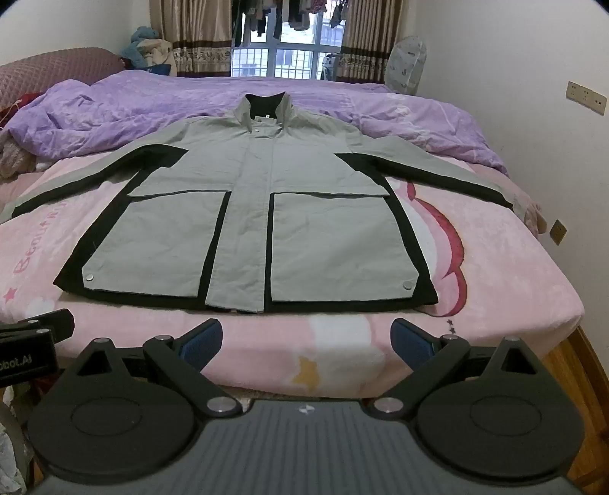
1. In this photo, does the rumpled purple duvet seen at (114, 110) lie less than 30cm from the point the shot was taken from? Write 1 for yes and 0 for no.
0
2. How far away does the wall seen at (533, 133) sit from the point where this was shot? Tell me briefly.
Roughly 100cm.
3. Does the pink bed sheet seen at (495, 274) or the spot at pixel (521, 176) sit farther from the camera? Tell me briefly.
The more distant is the spot at pixel (521, 176).
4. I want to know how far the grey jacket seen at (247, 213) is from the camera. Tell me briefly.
I'd estimate 42cm.
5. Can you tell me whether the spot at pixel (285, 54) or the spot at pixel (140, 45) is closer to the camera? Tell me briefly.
Should be the spot at pixel (140, 45).
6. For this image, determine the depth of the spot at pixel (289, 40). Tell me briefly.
The spot at pixel (289, 40) sits about 294cm away.
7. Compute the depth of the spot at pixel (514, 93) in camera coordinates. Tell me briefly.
Around 105cm.
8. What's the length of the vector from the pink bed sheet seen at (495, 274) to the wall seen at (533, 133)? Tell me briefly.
Looks like 125cm.
